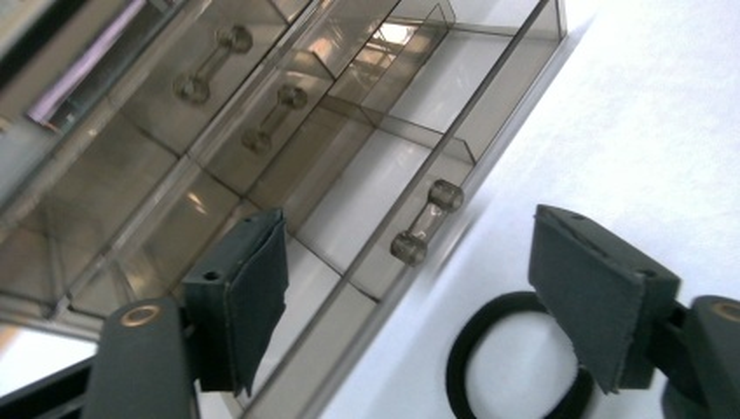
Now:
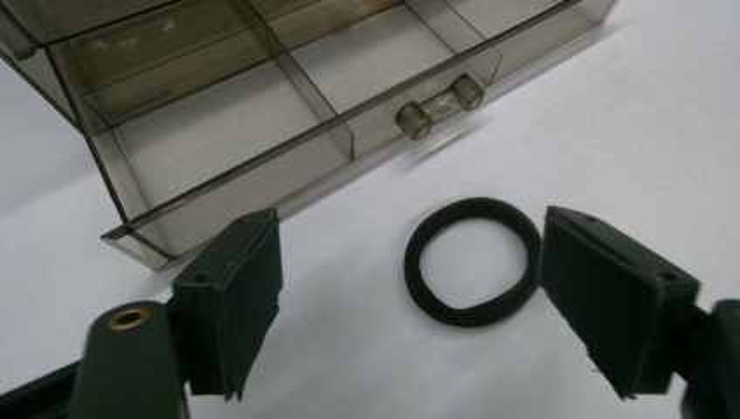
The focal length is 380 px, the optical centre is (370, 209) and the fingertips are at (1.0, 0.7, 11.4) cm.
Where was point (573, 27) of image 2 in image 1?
[537, 56]
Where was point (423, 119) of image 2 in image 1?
[412, 246]
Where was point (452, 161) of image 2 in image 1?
[467, 261]
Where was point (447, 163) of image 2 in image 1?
[463, 265]
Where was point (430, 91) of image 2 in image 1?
[412, 213]
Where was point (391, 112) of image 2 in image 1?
[387, 249]
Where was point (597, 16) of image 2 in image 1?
[554, 31]
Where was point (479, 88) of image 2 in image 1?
[453, 187]
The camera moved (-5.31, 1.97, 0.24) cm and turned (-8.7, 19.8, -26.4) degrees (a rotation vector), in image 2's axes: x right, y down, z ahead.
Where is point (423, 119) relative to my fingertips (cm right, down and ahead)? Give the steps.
Match in image 1: (412, 246)
Lens distortion: small
Without the rotation = (412, 246) rotated by (8.7, -19.8, 26.4) degrees = (275, 174)
Disparity in x = 275 − 423 = -148 px
Pixels from centre = 275 − 370 = -95 px
Depth = (focal length × move right − pixels from centre × move ahead) / disparity = (380 × (-5.31) − (-95) × 0.24) / (-148) = (-2017.8 − (-22.8)) / (-148) = -1995 / (-148) = 13.5 cm
Right of the camera = (x − centre x) × depth / focal length = (423 − 370) × 13.5 / 380 = 1.9 cm
Down from the camera = (y − centre y) × depth / focal length = (119 − 209) × 13.5 / 380 = -3.2 cm
Offset = (right, down, depth) − fingertips = (1.9, -3.2, 13.5) − (1.0, 0.7, 11.4) = (0.9, -3.9, 2.1) cm
If I closed now, would that point be between the fingertips? no
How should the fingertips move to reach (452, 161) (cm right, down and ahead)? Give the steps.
Match in image 1: (467, 261)
Lens distortion: small
Without the rotation = (467, 261) rotated by (8.7, -19.8, 26.4) degrees = (318, 211)
Disparity in x = 318 − 452 = -134 px
Pixels from centre = 318 − 370 = -52 px
Depth = (focal length × move right − pixels from centre × move ahead) / disparity = (380 × (-5.31) − (-52) × 0.24) / (-134) = (-2017.8 − (-12.48)) / (-134) = -2005.32 / (-134) = 15.0 cm
Right of the camera = (x − centre x) × depth / focal length = (452 − 370) × 15.0 / 380 = 3.2 cm
Down from the camera = (y − centre y) × depth / focal length = (161 − 209) × 15.0 / 380 = -1.9 cm
Offset = (right, down, depth) − fingertips = (3.2, -1.9, 15.0) − (1.0, 0.7, 11.4) = (2.2, -2.6, 3.6) cm
If I closed now, would that point be between the fingertips? no
